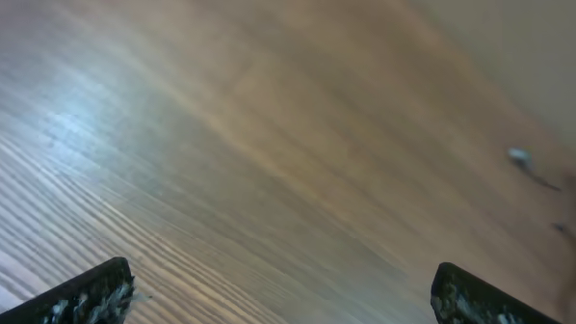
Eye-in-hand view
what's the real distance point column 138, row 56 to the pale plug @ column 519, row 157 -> 59.7cm
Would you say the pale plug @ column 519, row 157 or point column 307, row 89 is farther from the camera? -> The pale plug @ column 519, row 157
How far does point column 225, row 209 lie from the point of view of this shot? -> 32.9cm
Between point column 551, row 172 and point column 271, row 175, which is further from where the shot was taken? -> Point column 551, row 172
